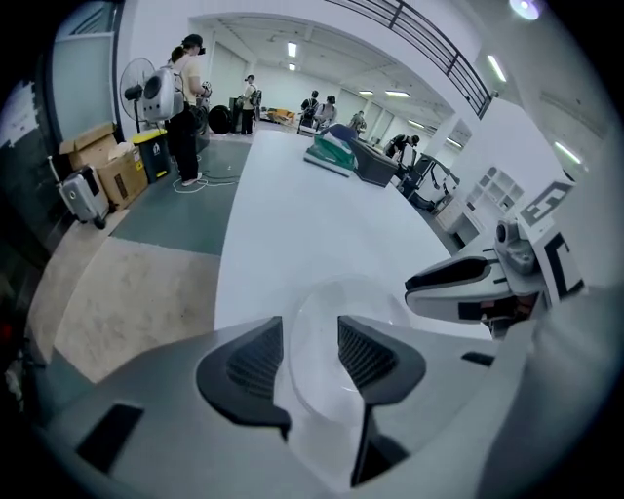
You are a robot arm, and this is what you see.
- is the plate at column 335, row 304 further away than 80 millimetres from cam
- Yes
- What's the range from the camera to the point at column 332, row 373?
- ~119 millimetres
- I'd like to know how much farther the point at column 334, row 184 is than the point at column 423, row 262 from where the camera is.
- ~91 millimetres
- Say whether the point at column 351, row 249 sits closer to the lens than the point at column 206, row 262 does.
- Yes
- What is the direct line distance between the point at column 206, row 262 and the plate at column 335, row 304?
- ~958 millimetres
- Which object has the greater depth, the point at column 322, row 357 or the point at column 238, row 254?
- The point at column 238, row 254
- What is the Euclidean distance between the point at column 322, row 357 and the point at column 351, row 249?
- ~169 millimetres
